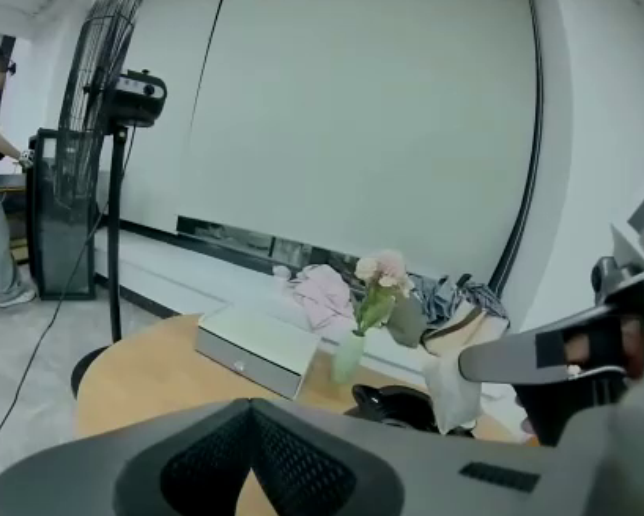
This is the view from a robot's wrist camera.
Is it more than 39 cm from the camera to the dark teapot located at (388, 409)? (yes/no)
no
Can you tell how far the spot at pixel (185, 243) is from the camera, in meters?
Around 1.424 m.
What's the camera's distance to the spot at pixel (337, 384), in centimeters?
Looks like 49.6 cm.
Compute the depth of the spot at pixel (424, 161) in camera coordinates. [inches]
About 42.3 in from the camera.
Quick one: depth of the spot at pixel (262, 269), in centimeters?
Its depth is about 136.9 cm.
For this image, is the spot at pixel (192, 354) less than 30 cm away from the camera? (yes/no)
no
